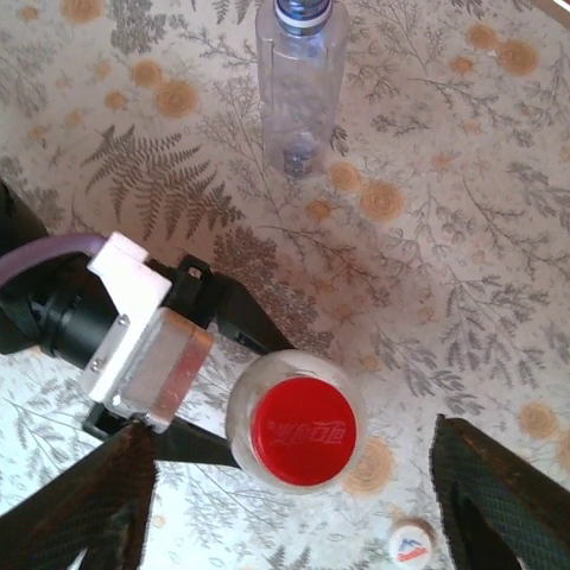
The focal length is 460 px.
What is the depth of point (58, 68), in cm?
44.5
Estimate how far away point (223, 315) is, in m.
0.24
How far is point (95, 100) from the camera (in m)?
0.44
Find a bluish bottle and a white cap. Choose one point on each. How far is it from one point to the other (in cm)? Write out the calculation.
Bluish bottle: at (301, 83), depth ≈ 29.0 cm
White cap: at (412, 543), depth ≈ 33.4 cm
Offset in the image plane ≈ 32.5 cm
Depth offset = 33.4 - 29.0 = 4.4 cm
Distance = sqrt(offset in the image plane^2 + depth offset^2) = sqrt(32.5^2 + 4.4^2) = 32.8 cm
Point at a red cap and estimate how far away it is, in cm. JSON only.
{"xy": [306, 435], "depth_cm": 12.3}
